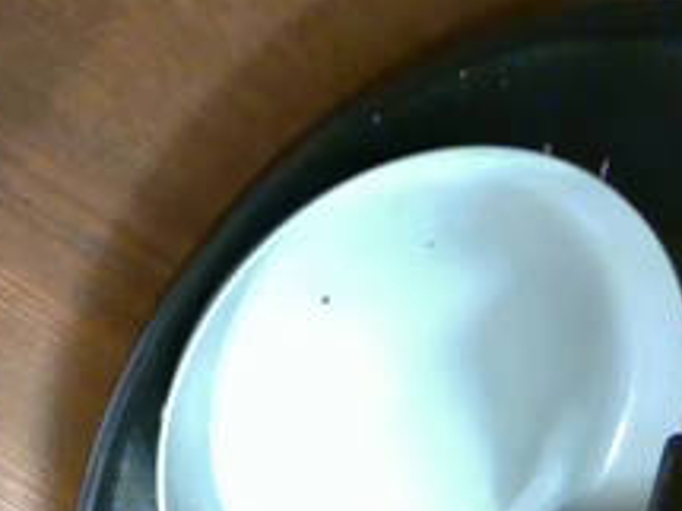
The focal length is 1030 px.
**Question:** Of the two, pixel [442, 401] and pixel [157, 36], which one is farther back?
(A) pixel [157, 36]
(B) pixel [442, 401]
**Answer:** (B)

**Question:** If I drew a straight line from pixel [461, 490] to pixel [157, 36], how long would it be?
(A) 16.2 in
(B) 7.6 in
(C) 1.7 in
(D) 3.6 in
**Answer:** (B)

**Question:** What depth does the camera see pixel [347, 293] at?
(A) 13.2 in
(B) 19.2 in
(C) 9.1 in
**Answer:** (A)

**Question:** Estimate depth: pixel [461, 490].
(A) 15.0 in
(B) 8.9 in
**Answer:** (A)

**Question:** Give the depth of pixel [1, 325] relative to the camera.
(A) 5.4 in
(B) 11.7 in
**Answer:** (B)

**Question:** distance camera pixel [185, 420]
(A) 12.6 in
(B) 42.5 in
(C) 78.0 in
(D) 23.1 in
**Answer:** (A)

**Question:** How much distance separates the camera from pixel [112, 439]?
(A) 12.3 in
(B) 21.8 in
**Answer:** (A)

